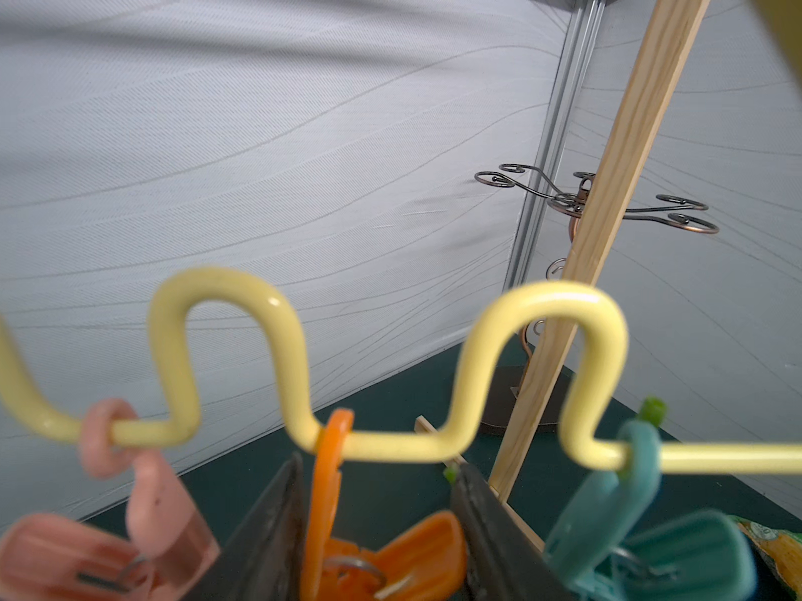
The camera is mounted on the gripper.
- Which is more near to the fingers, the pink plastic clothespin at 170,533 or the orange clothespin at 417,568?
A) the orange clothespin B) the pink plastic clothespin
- A)
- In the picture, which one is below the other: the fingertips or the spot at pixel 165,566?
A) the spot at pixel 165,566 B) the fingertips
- A)
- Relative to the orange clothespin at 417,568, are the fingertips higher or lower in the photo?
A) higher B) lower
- A)
